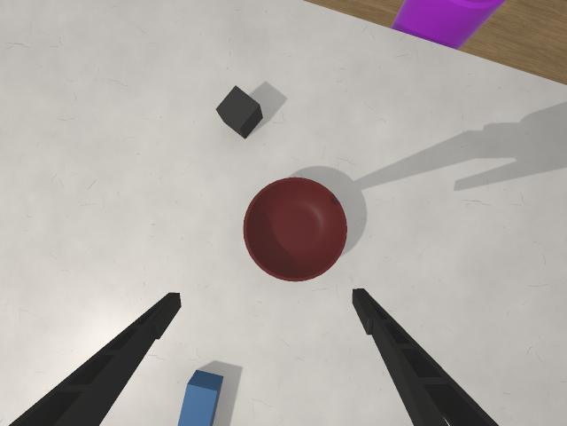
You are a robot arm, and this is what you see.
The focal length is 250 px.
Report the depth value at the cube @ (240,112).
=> ~22.8cm
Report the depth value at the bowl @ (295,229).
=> ~24.6cm
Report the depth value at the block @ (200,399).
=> ~22.3cm
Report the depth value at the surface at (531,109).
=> ~25.1cm
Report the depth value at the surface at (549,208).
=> ~24.6cm
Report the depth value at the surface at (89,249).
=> ~25.4cm
